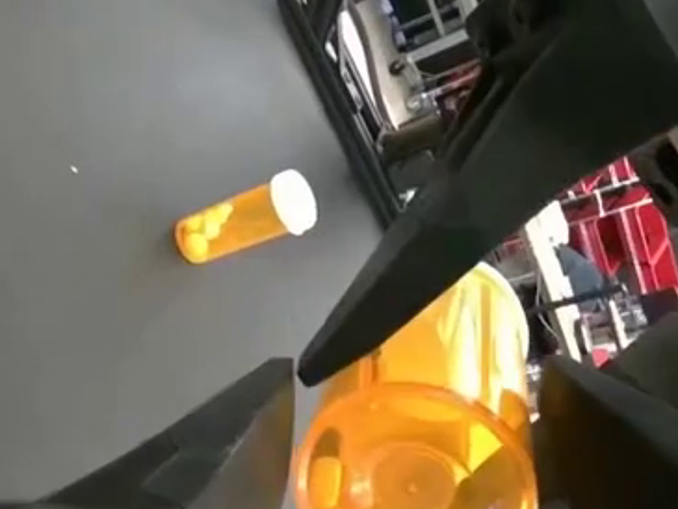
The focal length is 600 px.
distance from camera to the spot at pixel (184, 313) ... 267mm
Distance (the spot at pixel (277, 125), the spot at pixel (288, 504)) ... 234mm
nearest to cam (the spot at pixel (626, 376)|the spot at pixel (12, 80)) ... The spot at pixel (626, 376)
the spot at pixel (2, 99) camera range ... 213mm
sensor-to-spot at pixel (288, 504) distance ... 294mm
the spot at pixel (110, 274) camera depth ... 235mm
